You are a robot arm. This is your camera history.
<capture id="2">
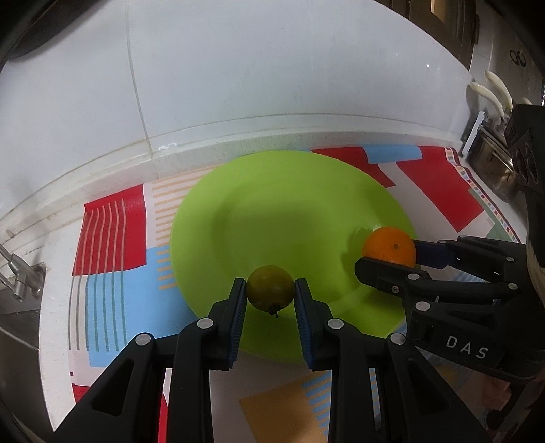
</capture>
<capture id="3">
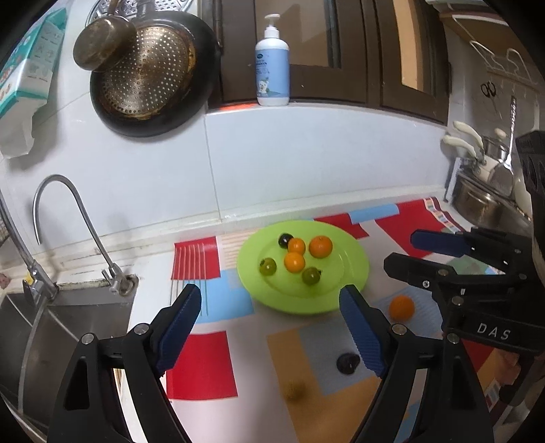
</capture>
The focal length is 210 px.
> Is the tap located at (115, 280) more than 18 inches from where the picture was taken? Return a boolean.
false
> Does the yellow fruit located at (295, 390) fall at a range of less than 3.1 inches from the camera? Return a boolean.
false
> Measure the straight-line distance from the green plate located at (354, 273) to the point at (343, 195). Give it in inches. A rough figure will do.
approx. 8 inches
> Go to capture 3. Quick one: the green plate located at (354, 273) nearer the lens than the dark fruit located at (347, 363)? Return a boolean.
false
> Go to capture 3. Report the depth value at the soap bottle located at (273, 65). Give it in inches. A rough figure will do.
approx. 11 inches
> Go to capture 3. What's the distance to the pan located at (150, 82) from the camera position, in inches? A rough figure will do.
approx. 8 inches
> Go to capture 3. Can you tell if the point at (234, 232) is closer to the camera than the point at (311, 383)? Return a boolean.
false
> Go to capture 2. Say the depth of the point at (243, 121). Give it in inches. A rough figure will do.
approx. 8 inches
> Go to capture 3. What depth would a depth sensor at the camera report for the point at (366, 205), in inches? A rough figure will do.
approx. 18 inches
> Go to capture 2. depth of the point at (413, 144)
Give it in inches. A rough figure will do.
approx. 12 inches
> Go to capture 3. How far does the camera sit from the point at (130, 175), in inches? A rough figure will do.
approx. 12 inches
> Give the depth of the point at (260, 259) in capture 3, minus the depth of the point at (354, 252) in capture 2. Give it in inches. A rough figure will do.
7 inches
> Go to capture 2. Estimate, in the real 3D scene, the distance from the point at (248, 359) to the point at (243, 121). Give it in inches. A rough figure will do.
approx. 9 inches
